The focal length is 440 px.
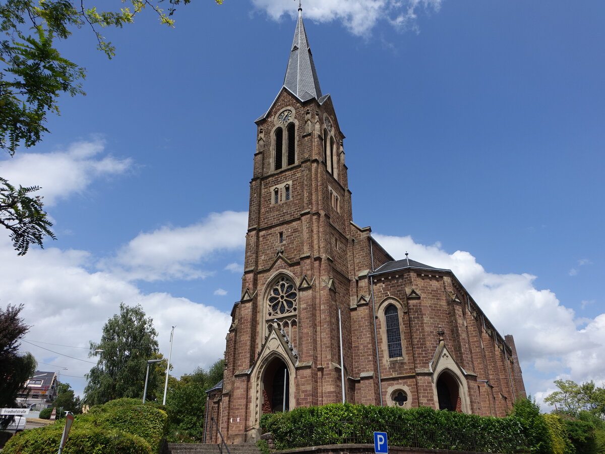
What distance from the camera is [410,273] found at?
30.1 metres

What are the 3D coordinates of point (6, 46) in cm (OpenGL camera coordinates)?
(-375, 229, -560)

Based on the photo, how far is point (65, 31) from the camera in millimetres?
5887

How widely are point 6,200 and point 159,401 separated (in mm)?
50775

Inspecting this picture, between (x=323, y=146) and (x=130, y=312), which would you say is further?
(x=130, y=312)

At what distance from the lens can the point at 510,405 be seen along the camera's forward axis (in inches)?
1465

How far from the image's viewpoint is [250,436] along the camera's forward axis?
25.5 metres

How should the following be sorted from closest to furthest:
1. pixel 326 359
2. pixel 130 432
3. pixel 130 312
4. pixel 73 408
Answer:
pixel 130 432, pixel 326 359, pixel 130 312, pixel 73 408

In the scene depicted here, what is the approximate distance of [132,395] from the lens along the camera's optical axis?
43.7 meters

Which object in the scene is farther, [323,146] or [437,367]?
[323,146]

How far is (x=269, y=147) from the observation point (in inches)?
1451

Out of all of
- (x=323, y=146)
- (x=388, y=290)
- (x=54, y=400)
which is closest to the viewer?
(x=388, y=290)

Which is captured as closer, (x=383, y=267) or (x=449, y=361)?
(x=449, y=361)

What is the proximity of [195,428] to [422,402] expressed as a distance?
25978mm

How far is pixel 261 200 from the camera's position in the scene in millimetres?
34625

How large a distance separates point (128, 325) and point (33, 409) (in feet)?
157

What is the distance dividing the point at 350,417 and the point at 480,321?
21827mm

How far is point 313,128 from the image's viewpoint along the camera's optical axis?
35.0 metres

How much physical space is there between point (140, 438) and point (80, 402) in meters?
43.5

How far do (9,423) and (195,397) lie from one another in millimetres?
15505

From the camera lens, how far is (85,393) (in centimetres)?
4362

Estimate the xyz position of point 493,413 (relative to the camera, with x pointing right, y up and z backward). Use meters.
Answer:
(12.06, -11.78, -27.92)

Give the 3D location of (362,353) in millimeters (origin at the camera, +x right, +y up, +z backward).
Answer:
(3841, -8119, -28469)
